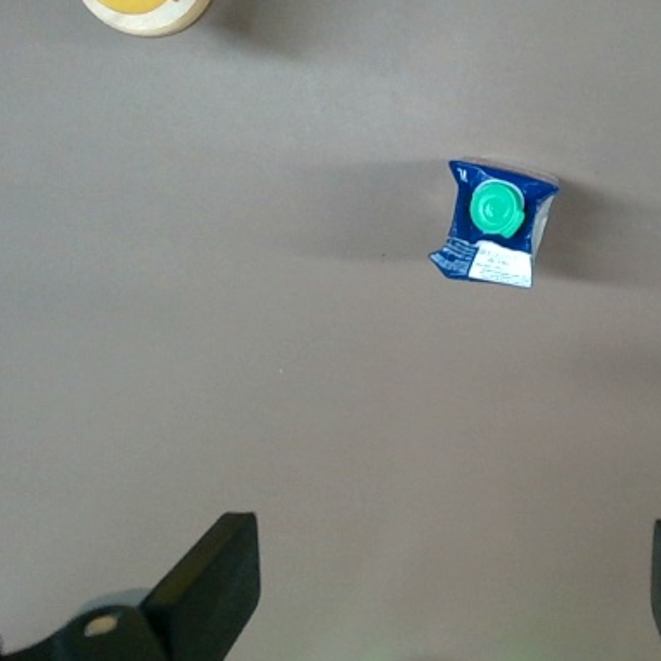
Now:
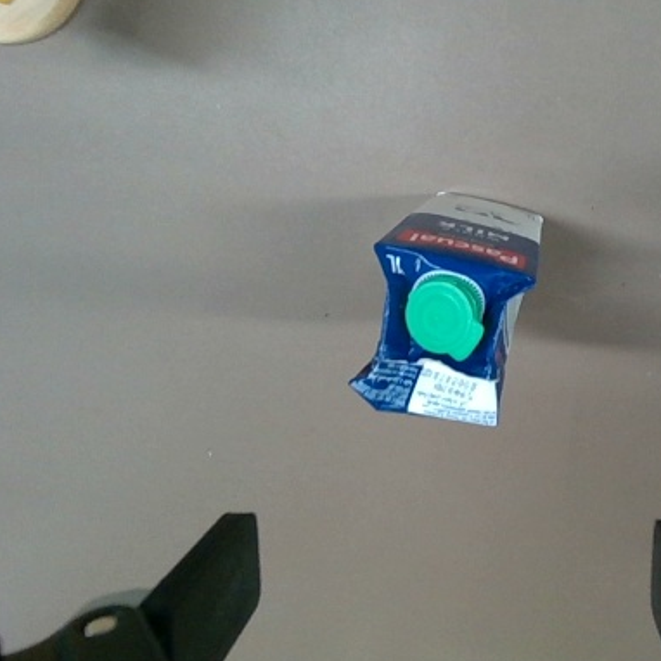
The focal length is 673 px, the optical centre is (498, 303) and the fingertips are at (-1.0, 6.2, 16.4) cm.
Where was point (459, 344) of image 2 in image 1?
[507, 226]
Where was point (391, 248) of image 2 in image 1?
[460, 164]
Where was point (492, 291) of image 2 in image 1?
[529, 194]
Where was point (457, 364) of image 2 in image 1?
[505, 241]
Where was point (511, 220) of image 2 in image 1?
[536, 171]
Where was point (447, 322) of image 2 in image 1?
[499, 211]
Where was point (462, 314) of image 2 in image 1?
[510, 205]
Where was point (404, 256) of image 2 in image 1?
[469, 170]
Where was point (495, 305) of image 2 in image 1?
[532, 203]
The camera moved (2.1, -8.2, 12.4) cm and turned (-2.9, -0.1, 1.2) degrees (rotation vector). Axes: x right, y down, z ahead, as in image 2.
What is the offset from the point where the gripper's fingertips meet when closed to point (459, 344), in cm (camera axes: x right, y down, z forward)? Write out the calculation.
Same point in image 1: (507, 226)
Lens distortion: small
Without the rotation = (507, 226) rotated by (2.9, 0.1, -1.2) degrees = (506, 191)
Disparity in y = 191 - 344 = -153 px
Pixels from centre = 191 - 303 = -112 px
Depth = (focal length * move down - pixels from centre * move ahead) / disparity = (673 * (-8.2) - (-112) * 12.4) / (-153) = (-5518.6 - (-1388.8)) / (-153) = -4129.8 / (-153) = 27.0 cm
Right of the camera = (x - centre x) * depth / focal length = (459 - 498) * 27.0 / 673 = -1.6 cm
Down from the camera = (y - centre y) * depth / focal length = (344 - 303) * 27.0 / 673 = 1.6 cm
Offset = (right, down, depth) - fingertips = (-1.6, 1.6, 27.0) - (-1.0, 6.2, 16.4) = (-0.6, -4.6, 10.6) cm
Would the fingertips close on that exact spot? no
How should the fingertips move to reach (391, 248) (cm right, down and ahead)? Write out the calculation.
Same point in image 1: (460, 164)
Lens distortion: small
Without the rotation = (460, 164) rotated by (2.9, 0.1, -1.2) degrees = (457, 129)
Disparity in y = 129 - 248 = -119 px
Pixels from centre = 129 - 303 = -174 px
Depth = (focal length * move down - pixels from centre * move ahead) / disparity = (673 * (-8.2) - (-174) * 12.4) / (-119) = (-5518.6 - (-2157.6)) / (-119) = -3361 / (-119) = 28.2 cm
Right of the camera = (x - centre x) * depth / focal length = (391 - 498) * 28.2 / 673 = -4.5 cm
Down from the camera = (y - centre y) * depth / focal length = (248 - 303) * 28.2 / 673 = -2.3 cm
Offset = (right, down, depth) - fingertips = (-4.5, -2.3, 28.2) - (-1.0, 6.2, 16.4) = (-3.5, -8.5, 11.8) cm
Would the fingertips close on that exact spot? no
